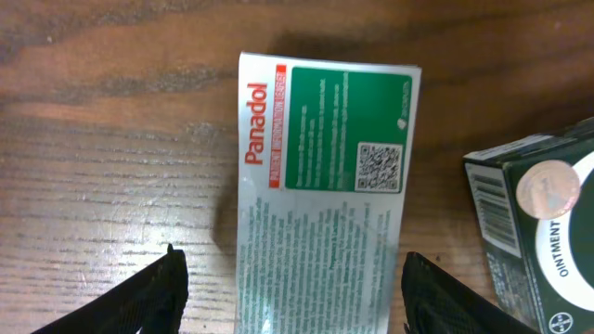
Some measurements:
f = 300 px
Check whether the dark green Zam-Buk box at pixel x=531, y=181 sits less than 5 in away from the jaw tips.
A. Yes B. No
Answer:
A
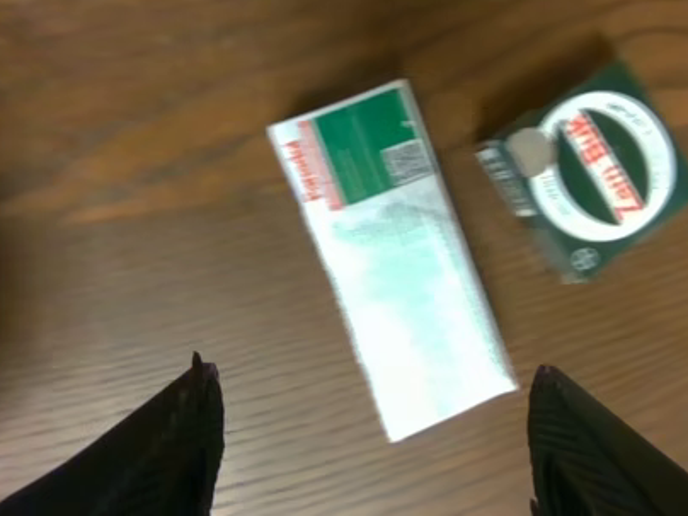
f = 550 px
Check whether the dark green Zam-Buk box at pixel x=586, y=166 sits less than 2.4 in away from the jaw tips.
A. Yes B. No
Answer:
B
